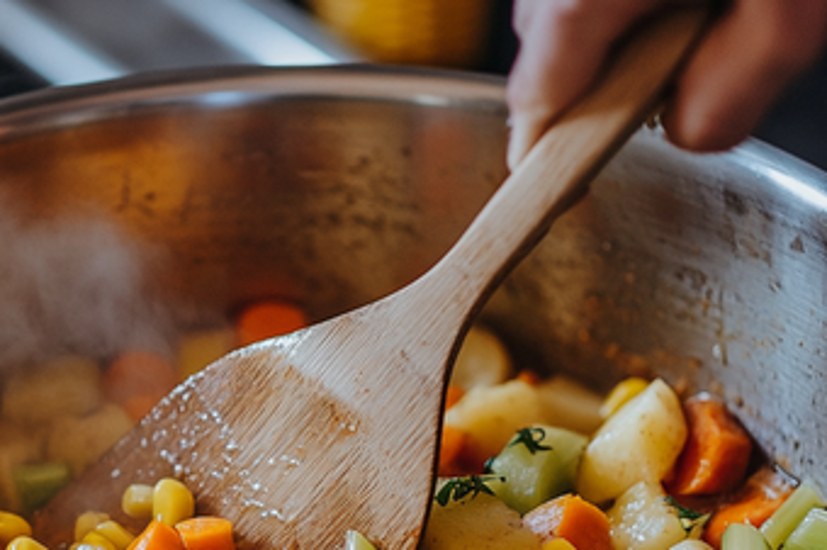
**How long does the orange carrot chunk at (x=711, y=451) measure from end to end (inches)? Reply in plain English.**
It's about 1.0 inches long.

